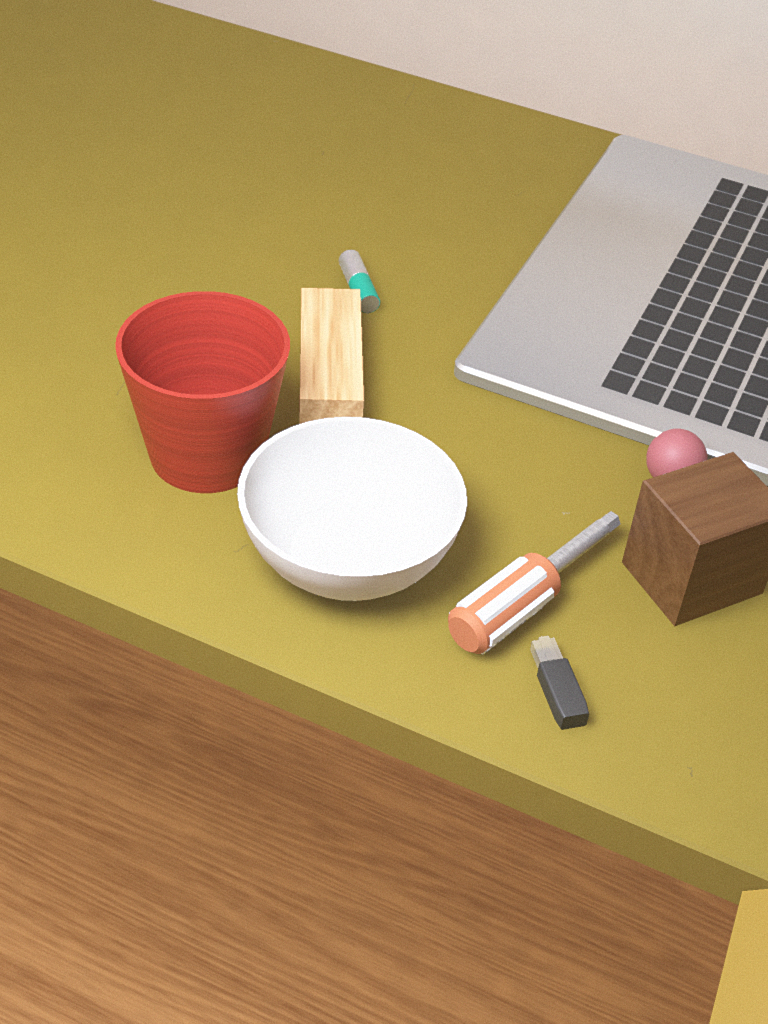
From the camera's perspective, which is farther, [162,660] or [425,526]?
[162,660]

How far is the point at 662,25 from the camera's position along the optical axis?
112.1 cm

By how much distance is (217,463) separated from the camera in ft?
2.459

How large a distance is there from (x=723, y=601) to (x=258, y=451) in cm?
24.9

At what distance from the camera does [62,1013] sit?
1.334 m

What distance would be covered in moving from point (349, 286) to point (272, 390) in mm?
191

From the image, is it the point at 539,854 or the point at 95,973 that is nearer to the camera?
the point at 95,973

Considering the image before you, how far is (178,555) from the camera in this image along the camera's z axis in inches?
28.97

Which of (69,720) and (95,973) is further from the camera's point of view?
(69,720)

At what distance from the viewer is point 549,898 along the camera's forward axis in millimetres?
1451

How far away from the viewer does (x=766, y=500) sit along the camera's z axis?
703 mm

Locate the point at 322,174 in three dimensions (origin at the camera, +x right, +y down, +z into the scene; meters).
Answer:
(-0.043, -0.238, 1.005)

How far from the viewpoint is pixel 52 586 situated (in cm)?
72.7

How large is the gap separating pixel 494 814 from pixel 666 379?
2.582ft

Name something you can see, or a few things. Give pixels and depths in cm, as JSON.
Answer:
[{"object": "battery", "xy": [359, 280], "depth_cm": 89.3}, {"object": "bowl", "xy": [351, 506], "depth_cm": 76.0}]

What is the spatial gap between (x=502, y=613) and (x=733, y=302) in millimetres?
324

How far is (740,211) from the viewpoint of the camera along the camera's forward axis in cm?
98.1

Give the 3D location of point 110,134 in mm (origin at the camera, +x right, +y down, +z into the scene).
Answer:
(-197, -271, 1026)
